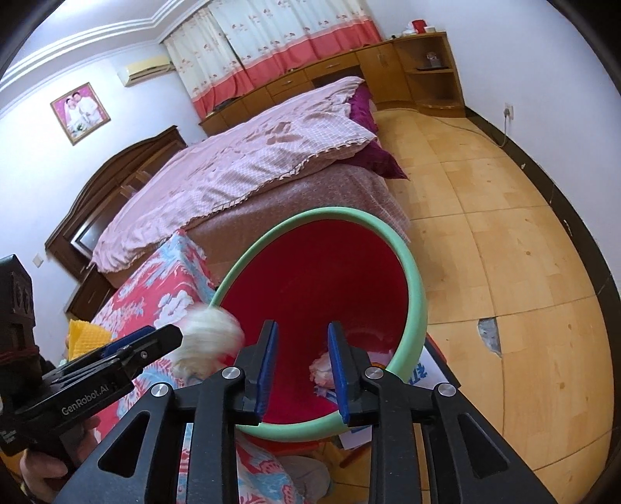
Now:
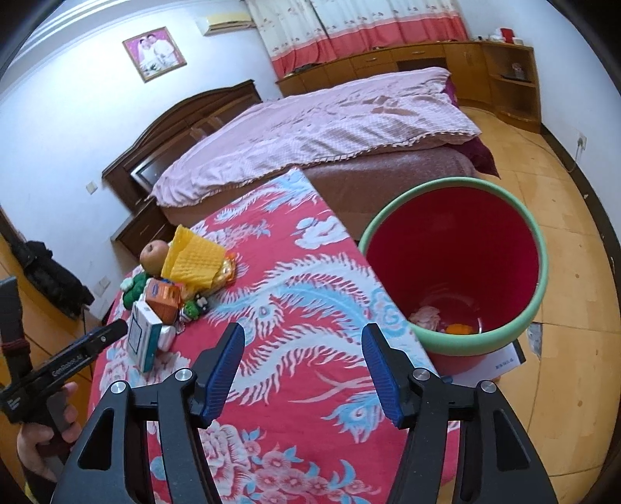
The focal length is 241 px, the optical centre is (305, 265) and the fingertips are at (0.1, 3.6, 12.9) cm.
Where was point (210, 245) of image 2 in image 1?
[98, 331]
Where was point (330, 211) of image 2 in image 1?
[183, 284]
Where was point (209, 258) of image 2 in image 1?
[97, 345]
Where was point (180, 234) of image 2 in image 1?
[74, 326]
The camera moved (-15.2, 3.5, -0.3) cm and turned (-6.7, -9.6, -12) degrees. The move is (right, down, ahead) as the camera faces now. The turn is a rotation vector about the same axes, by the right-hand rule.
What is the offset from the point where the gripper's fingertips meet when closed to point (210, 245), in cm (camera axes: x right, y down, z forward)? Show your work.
In image 1: (98, 331)
Lens distortion: too large to triangulate
Estimated depth ≈ 31.9 cm
Right of the camera ≈ -13.4 cm
Down from the camera ≈ -2.9 cm
From the fingertips = (right, down, depth) - fingertips = (-13.4, -2.9, 31.9) - (0.1, 3.6, 12.9) = (-13.5, -6.5, 19.0) cm
Would closing now pinch that exact spot? no
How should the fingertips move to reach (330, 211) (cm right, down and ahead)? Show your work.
In image 1: (183, 284)
Lens distortion: too large to triangulate
Estimated depth ≈ 33.2 cm
Right of the camera ≈ 3.5 cm
Down from the camera ≈ -7.6 cm
From the fingertips = (right, down, depth) - fingertips = (3.5, -7.6, 33.2) - (0.1, 3.6, 12.9) = (3.4, -11.2, 20.3) cm
Would closing now pinch that exact spot? no
